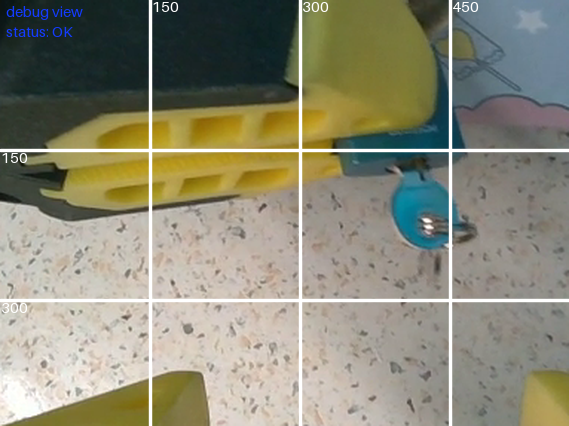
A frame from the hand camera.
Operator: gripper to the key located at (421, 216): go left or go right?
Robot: right
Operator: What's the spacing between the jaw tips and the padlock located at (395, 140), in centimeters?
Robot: 4.5 centimeters
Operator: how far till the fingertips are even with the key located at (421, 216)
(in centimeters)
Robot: 2.5 centimeters
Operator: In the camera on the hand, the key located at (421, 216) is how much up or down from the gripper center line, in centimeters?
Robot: up: 2.0 centimeters
